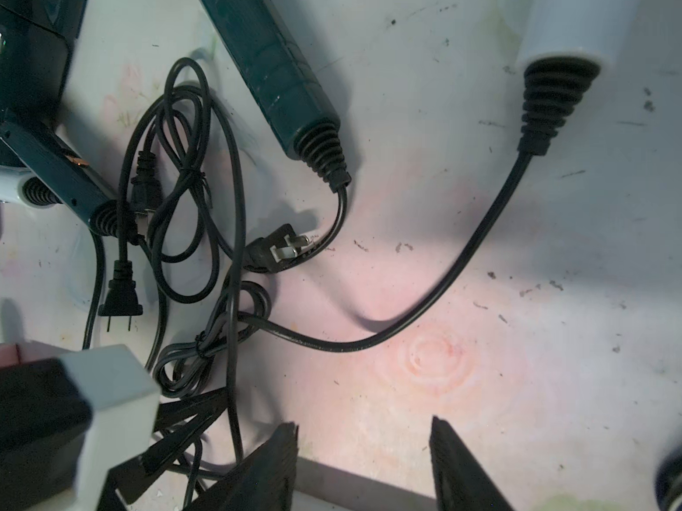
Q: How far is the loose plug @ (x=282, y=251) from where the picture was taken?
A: about 0.170 meters
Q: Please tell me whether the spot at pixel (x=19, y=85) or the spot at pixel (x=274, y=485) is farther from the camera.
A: the spot at pixel (x=19, y=85)
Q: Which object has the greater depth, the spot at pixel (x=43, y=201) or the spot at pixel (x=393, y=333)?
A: the spot at pixel (x=43, y=201)
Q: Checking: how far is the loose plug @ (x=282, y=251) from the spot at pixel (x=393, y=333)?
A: about 0.075 meters
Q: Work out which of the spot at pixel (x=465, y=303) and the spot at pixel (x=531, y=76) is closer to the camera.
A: the spot at pixel (x=531, y=76)
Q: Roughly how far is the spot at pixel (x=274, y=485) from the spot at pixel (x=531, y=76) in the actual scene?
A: about 0.151 meters
